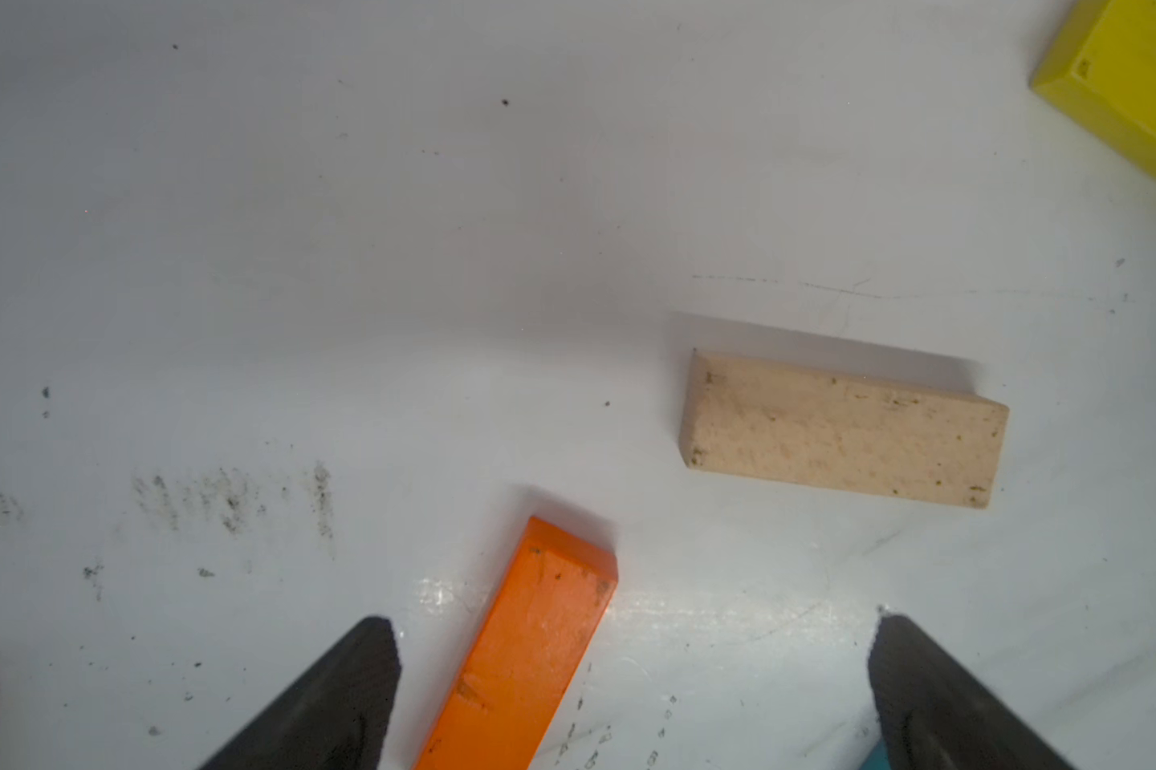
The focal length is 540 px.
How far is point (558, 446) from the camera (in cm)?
15.6
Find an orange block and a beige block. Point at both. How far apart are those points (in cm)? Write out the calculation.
Orange block: at (560, 579), depth ≈ 14.7 cm
Beige block: at (780, 422), depth ≈ 14.5 cm
Difference across the image ≈ 7.2 cm
Depth difference = 14.7 - 14.5 = 0.2 cm
Straight-line distance = √(difference across the image² + depth difference²) = √(7.2² + 0.2²) = 7.2 cm
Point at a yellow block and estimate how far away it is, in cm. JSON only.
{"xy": [1138, 74], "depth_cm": 13.9}
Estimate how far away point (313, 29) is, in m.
0.139
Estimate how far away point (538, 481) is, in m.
0.157
